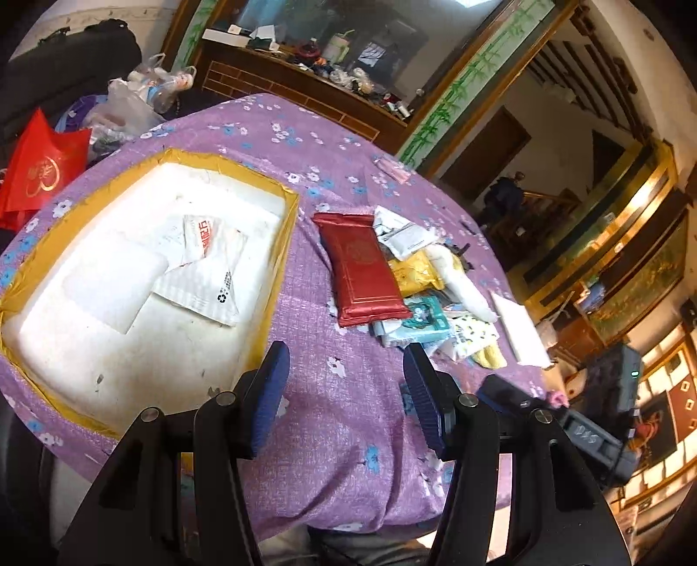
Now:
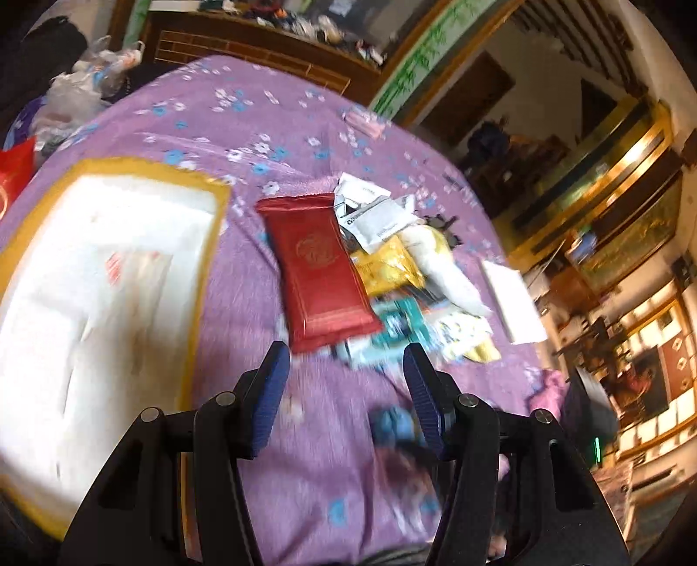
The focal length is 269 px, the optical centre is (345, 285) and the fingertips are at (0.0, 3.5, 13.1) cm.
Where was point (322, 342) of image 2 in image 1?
[363, 319]
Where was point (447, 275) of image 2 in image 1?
[462, 287]
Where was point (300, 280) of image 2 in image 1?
[349, 271]
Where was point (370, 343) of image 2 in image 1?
[401, 325]
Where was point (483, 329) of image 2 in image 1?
[491, 333]
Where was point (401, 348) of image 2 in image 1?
[426, 331]
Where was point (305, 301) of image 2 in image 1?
[352, 287]
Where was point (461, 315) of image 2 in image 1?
[473, 320]
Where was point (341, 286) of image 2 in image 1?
[380, 281]
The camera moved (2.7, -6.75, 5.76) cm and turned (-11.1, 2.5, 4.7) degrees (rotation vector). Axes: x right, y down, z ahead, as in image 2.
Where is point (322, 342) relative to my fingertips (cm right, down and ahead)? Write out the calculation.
Match in image 1: (363, 319)
Lens distortion: small
Corrected for the turn = (363, 319) rotated by (11.1, -2.5, -4.7) degrees = (352, 266)
Disparity in y = 266 - 342 = -76 px
Pixels from centre = 266 - 285 = -19 px
Depth = (focal length * move down - pixels from centre * move ahead) / disparity = (269 * (-6.75) - (-19) * 5.76) / (-76) = (-1815.75 - (-109.44)) / (-76) = -1706.31 / (-76) = 22.5 cm
Right of the camera ≈ -2.0 cm
Down from the camera ≈ 4.9 cm
Offset = (right, down, depth) - fingertips = (-2.0, 4.9, 22.5) - (0.0, 3.5, 13.1) = (-2.0, 1.4, 9.4) cm
Would closing now pinch that exact spot? no
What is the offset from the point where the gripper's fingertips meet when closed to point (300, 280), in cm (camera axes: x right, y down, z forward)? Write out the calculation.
Match in image 1: (349, 271)
Lens distortion: small
Corrected for the turn = (349, 271) rotated by (11.1, -2.5, -4.7) degrees = (334, 218)
Disparity in y = 218 - 280 = -62 px
Pixels from centre = 218 - 285 = -67 px
Depth = (focal length * move down - pixels from centre * move ahead) / disparity = (269 * (-6.75) - (-67) * 5.76) / (-62) = (-1815.75 - (-385.92)) / (-62) = -1429.83 / (-62) = 23.1 cm
Right of the camera = (x - centre x) * depth / focal length = (300 - 345) * 23.1 / 269 = -3.9 cm
Down from the camera = (y - centre y) * depth / focal length = (280 - 285) * 23.1 / 269 = -0.4 cm
Offset = (right, down, depth) - fingertips = (-3.9, -0.4, 23.1) - (0.0, 3.5, 13.1) = (-3.9, -3.9, 10.0) cm
Would closing now pinch that exact spot? no
